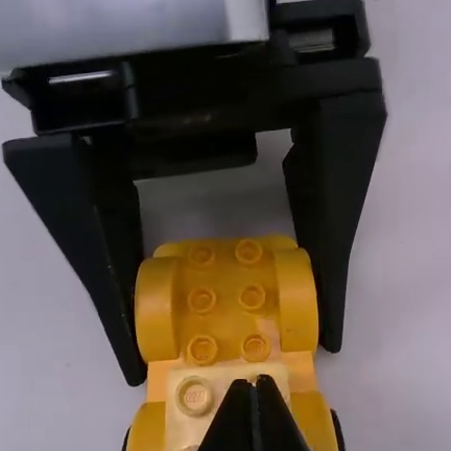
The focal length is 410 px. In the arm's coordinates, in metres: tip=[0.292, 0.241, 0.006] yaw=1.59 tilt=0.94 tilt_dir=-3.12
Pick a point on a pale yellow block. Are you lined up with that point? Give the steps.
Pale yellow block: at (193, 413)
Going straight down, the gripper lands at: (255, 420)
Offset right in the picture ≈ -0.015 m
Offset up in the picture ≈ -0.002 m
Picture right, in the arm's axes = (cos(yaw), sin(yaw)) = (cos(1.59), sin(1.59)) = (-0.019, 1.000)
Picture up, in the arm's axes = (-sin(yaw), cos(yaw)) = (-1.000, -0.019)
Move = offset right * picture right + offset up * picture up = -0.015 * (-0.019, 1.000) + (-0.002) * (-1.000, -0.019) = (0.002, -0.015) m
Goal = tip + move = (0.292, 0.241) + (0.002, -0.015) = (0.294, 0.226) m
Distance to move = sqrt(0.002^2 + (-0.015)^2) = 0.015 m
Lined up (within 0.02 m)? 0.015 < 0.02, so yes
